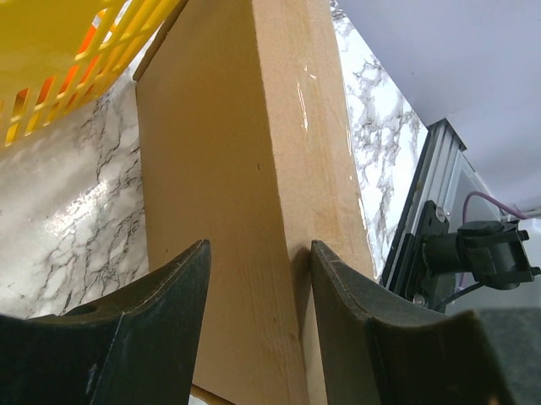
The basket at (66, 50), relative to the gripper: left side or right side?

left

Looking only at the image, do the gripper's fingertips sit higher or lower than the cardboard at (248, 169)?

lower

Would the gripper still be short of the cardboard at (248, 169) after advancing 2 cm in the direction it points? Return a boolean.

true

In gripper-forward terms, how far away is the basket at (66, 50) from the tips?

7.4 cm

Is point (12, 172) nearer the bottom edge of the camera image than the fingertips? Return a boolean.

false

